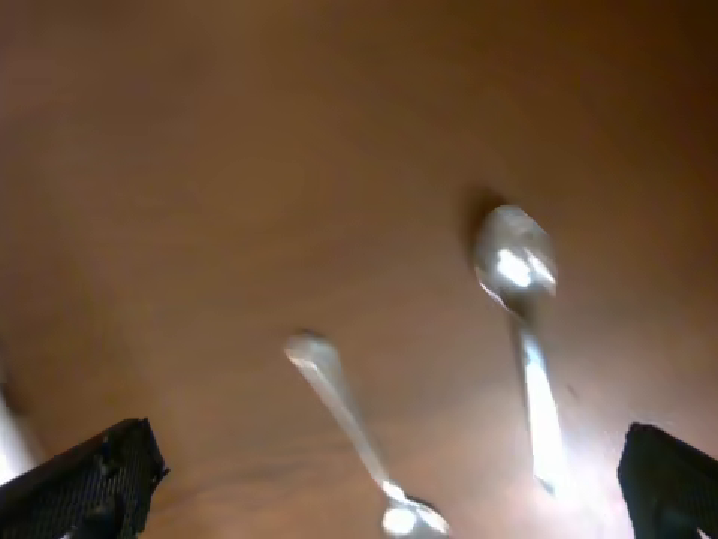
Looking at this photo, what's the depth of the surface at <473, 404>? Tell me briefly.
Maybe 31.4 cm.

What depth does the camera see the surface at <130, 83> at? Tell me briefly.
Somewhere near 29.9 cm.

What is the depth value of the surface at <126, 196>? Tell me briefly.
About 30.4 cm from the camera.

